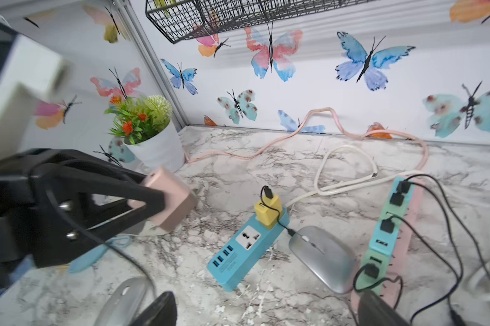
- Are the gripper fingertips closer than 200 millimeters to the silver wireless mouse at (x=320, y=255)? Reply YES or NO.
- NO
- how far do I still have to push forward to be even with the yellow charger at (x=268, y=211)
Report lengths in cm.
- The along-axis distance from the fingertips to the yellow charger at (x=268, y=211) works out to 21 centimeters.
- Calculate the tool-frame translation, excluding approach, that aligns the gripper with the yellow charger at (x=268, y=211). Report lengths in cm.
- To center the yellow charger at (x=268, y=211) on the tool axis, the gripper moves 1 centimeter right and 9 centimeters down.
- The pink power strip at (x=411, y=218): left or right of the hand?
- To reach the pink power strip at (x=411, y=218), the hand has to go right.
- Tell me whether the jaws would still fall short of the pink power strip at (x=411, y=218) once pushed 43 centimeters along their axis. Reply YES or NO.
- NO
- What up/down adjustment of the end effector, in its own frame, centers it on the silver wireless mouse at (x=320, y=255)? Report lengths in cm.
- The TCP, moving up or down in gripper coordinates to center on the silver wireless mouse at (x=320, y=255), needs to go 15 centimeters down.
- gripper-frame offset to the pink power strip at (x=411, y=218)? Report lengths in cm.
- The hand-frame displacement from the fingertips to the pink power strip at (x=411, y=218) is 24 centimeters right, 11 centimeters down and 22 centimeters forward.
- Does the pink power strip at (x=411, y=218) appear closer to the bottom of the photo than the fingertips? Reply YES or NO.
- NO.
